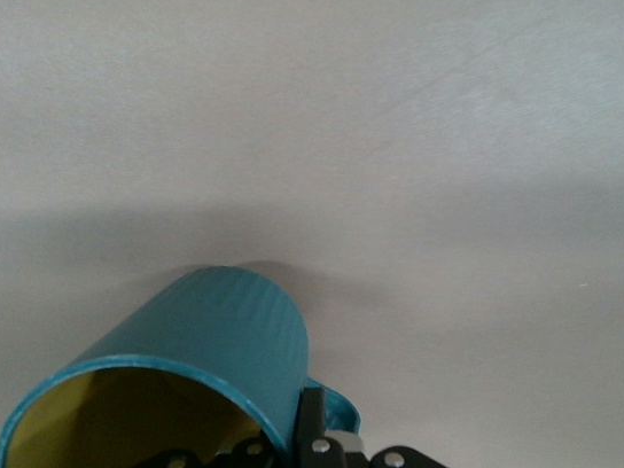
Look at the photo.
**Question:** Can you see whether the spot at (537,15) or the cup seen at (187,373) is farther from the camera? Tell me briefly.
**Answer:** The spot at (537,15) is the farther one.

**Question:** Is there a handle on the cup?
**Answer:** Yes, there is.

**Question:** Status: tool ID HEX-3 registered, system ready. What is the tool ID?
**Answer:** The tool ID is HEX-3.

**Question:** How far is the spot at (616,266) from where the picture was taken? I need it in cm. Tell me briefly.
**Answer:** I'd estimate 22cm.

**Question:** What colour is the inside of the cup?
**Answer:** Dark yellow.

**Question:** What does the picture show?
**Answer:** A blue cup with a yellow inside lies on its side on a plain pale grey surface, with black gripper parts at the bottom edge.

